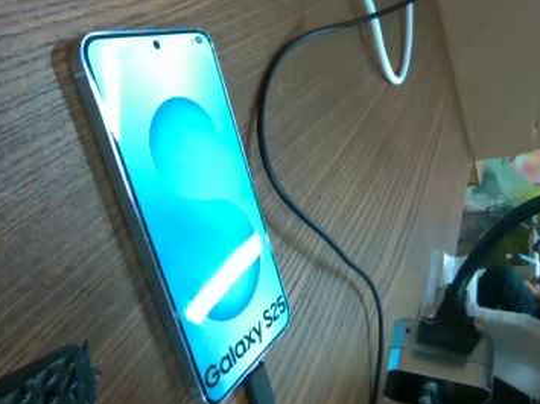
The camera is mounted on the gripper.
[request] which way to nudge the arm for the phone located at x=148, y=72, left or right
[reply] From what I can see, left.
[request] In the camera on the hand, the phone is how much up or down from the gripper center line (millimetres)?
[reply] Around 35 mm up, I think.
